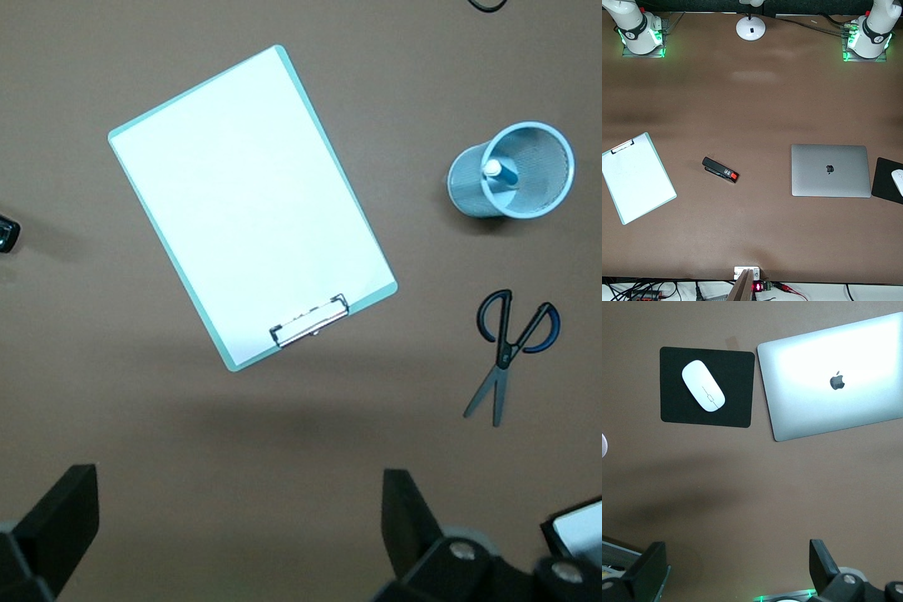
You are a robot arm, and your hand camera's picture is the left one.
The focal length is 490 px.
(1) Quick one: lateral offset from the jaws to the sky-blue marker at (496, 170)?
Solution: right by 0.212 metres
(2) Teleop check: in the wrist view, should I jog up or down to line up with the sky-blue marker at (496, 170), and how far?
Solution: up by 0.146 metres
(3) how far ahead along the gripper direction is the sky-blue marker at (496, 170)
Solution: approx. 0.289 metres
